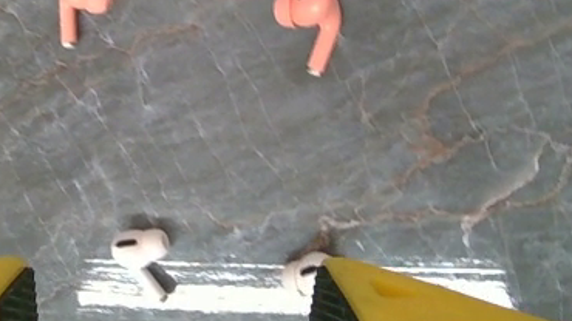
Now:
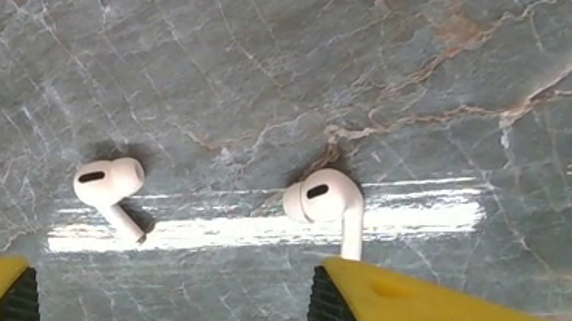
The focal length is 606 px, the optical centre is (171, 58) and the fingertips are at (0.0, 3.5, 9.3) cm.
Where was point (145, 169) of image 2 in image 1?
[171, 239]
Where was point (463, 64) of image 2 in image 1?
[431, 174]
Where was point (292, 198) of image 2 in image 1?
[289, 274]
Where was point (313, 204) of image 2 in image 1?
[305, 281]
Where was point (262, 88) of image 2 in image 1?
[268, 181]
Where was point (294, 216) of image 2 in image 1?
[290, 290]
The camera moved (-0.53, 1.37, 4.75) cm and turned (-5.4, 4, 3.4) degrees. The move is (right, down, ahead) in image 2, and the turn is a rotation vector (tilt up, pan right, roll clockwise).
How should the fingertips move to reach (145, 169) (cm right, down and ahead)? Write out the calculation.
Same point in image 1: (171, 239)
Lens distortion: small, but the parallax is too slight for a reliable depth
Estimated depth ≈ 20.2 cm
Right of the camera = (x - centre x) × depth / focal length = (145 - 171) × 20.2 / 606 = -0.9 cm
Down from the camera = (y - centre y) × depth / focal length = (169 - 58) × 20.2 / 606 = 3.7 cm
From the fingertips = (right, down, depth) - fingertips = (-0.9, 3.7, 20.2) - (0.0, 3.5, 9.3) = (-0.9, 0.2, 10.9) cm
Would the fingertips close on that exact spot? no
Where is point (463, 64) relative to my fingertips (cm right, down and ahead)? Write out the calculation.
Same point in image 1: (431, 174)
Lens distortion: small
With the camera's turn undone = (431, 174) rotated by (5.4, -4, -3.4) degrees = (384, 100)
Shift in x = 384 - 463 = -79 px
Pixels from centre = 384 - 171 = 213 px
Depth = (focal length × move right - pixels from centre × move ahead) / shift = (606 × (-0.53) - 213 × 4.75) / (-79) = (-321.18 - 1011.75) / (-79) = -1332.93 / (-79) = 16.9 cm
Right of the camera = (x - centre x) × depth / focal length = (463 - 171) × 16.9 / 606 = 8.1 cm
Down from the camera = (y - centre y) × depth / focal length = (64 - 58) × 16.9 / 606 = 0.2 cm
From the fingertips = (right, down, depth) - fingertips = (8.1, 0.2, 16.9) - (0.0, 3.5, 9.3) = (8.1, -3.3, 7.6) cm
Would the fingertips close on that exact spot? no
